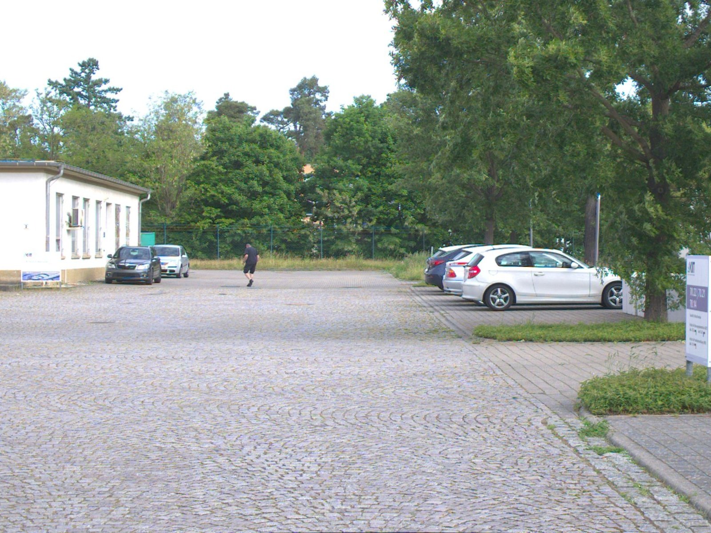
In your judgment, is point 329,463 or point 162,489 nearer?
point 162,489

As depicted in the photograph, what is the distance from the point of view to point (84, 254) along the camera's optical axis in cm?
5666

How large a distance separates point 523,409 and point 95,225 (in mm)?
46633

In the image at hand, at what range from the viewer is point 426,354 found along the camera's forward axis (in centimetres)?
2067

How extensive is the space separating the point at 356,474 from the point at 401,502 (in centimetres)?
108

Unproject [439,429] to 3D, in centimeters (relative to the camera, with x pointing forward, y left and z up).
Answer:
(1231, -68, -131)

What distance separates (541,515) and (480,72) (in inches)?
719

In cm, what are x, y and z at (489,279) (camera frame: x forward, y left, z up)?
(3429, -302, -29)

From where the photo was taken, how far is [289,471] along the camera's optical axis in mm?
10157

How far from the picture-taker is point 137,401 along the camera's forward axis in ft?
48.1

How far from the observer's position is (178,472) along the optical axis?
1027 cm

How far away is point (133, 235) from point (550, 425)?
5740 cm

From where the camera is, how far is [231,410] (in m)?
13.8

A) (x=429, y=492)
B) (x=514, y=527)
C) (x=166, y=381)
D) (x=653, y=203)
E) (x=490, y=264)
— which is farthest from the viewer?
(x=490, y=264)

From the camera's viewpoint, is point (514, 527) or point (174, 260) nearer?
point (514, 527)

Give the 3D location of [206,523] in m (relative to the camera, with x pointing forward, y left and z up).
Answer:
(8.36, 0.81, -1.40)

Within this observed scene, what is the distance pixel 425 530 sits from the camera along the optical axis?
26.2 ft

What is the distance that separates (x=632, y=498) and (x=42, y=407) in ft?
22.6

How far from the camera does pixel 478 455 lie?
434 inches

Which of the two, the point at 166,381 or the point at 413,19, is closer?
the point at 166,381

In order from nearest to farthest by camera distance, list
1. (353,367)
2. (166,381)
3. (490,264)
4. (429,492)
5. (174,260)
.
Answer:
(429,492) → (166,381) → (353,367) → (490,264) → (174,260)

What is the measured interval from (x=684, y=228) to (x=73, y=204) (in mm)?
35622

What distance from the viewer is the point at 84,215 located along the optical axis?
5619 cm
